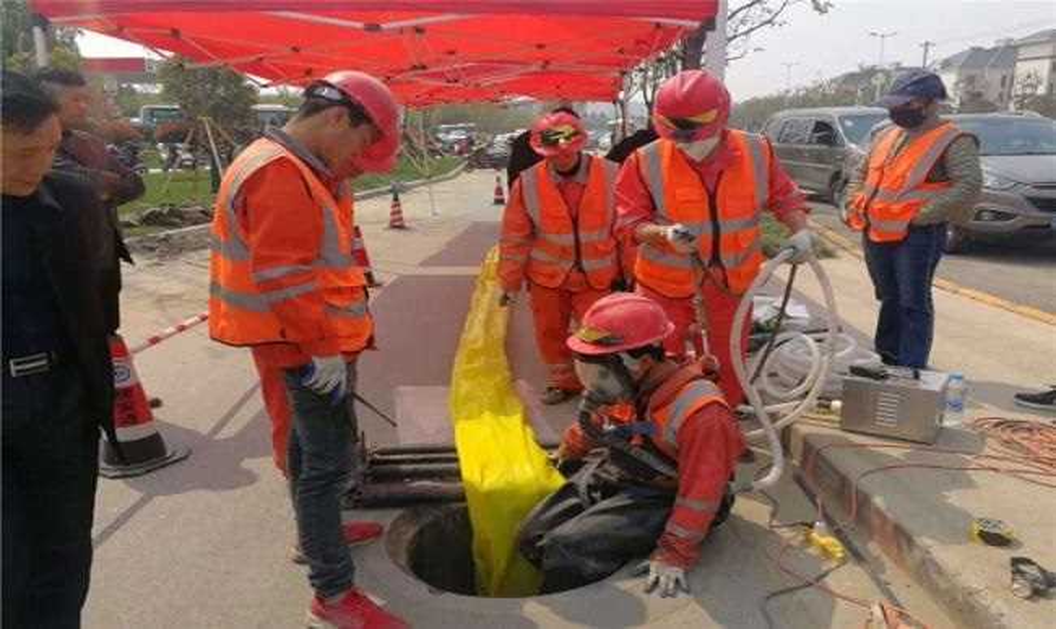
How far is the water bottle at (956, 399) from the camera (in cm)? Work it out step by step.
Endpoints: (958, 373), (953, 426)
Actual size ≈ 26.9 cm
Apparent size = √((958 - 953)² + (426 - 373)²) = 53 px
Focal length ≈ 820 px
Distance = focal length × actual size / apparent size = 820 × 26.9 / 53 = 416.2 cm
